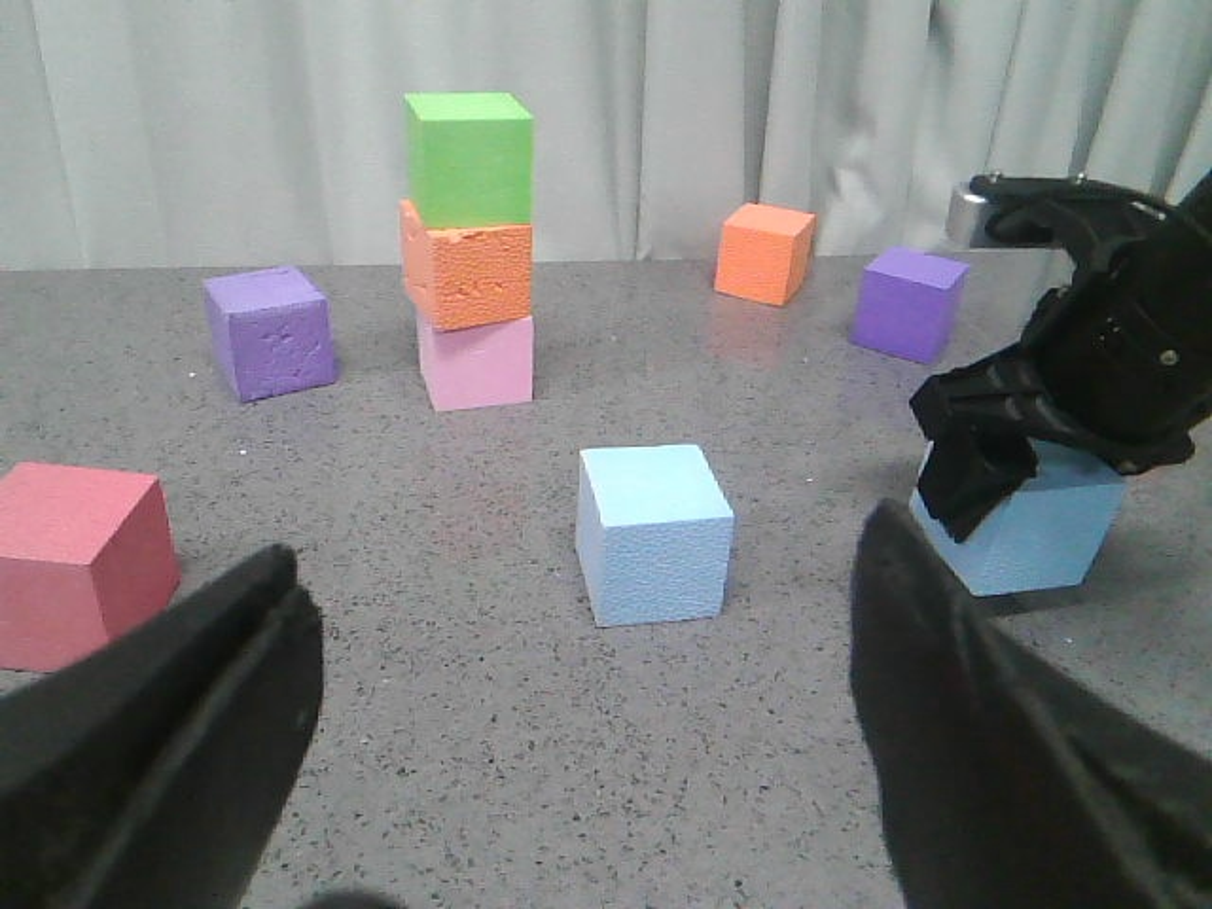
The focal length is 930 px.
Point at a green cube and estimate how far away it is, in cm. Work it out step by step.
Position in the image: (468, 137)
Edges: (468, 93), (468, 226)
Size in pixels = 226 - 93 = 133 px
Actual size ~ 7.7 cm
Distance = focal length * actual size / size in pixels = 930 * 7.7 / 133 = 53.8 cm
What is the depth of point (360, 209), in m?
0.752
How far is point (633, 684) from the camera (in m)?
0.395
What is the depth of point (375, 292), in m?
0.723
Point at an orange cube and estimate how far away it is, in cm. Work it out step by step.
Position in the image: (764, 237)
Edges: (756, 299), (772, 206)
Size in pixels = sqrt((772 - 756)**2 + (299 - 206)**2) = 94 px
Actual size ~ 7.8 cm
Distance = focal length * actual size / size in pixels = 930 * 7.8 / 94 = 77.2 cm
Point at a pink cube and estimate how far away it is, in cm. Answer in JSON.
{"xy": [474, 368], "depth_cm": 56.8}
